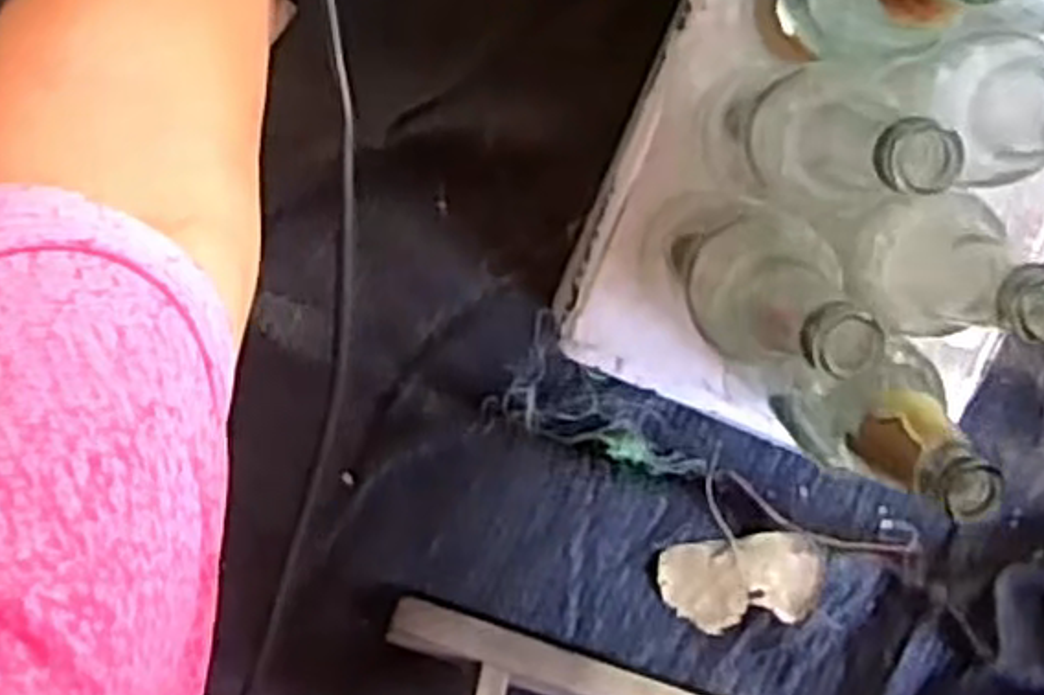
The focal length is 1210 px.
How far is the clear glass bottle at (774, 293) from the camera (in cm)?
54.2
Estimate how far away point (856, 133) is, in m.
0.503
